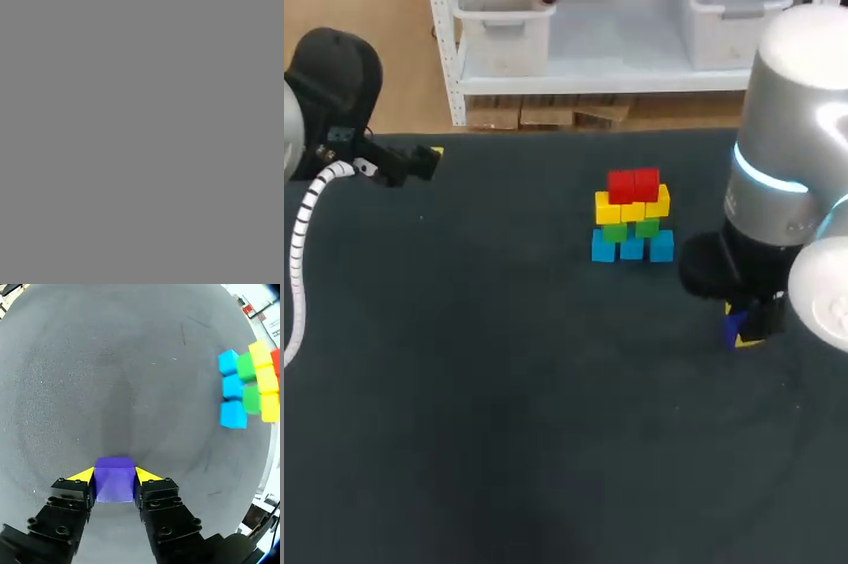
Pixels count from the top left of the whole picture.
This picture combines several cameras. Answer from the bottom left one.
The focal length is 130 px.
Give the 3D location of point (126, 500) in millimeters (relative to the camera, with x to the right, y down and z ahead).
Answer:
(-9, 59, 88)

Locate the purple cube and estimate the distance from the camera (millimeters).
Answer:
(114,483), 87 millimeters

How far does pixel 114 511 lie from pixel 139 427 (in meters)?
0.100

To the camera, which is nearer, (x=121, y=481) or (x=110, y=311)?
(x=121, y=481)

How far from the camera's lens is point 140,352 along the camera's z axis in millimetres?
122

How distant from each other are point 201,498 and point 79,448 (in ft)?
0.566

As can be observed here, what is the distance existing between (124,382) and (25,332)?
16.2 centimetres

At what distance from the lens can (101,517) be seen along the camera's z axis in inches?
4.62

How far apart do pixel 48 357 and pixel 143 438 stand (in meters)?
0.135

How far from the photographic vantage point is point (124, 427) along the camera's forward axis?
120mm

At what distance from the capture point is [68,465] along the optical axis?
0.109 meters

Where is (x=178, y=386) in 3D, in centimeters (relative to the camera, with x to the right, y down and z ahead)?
(4.3, -4.0, 13.2)

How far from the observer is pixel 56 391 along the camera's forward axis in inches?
4.12

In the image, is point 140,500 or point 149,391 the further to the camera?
point 149,391

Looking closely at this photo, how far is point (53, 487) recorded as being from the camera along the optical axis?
57mm

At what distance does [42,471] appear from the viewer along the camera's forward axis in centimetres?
10.2

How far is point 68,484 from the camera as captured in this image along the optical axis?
6.4 cm
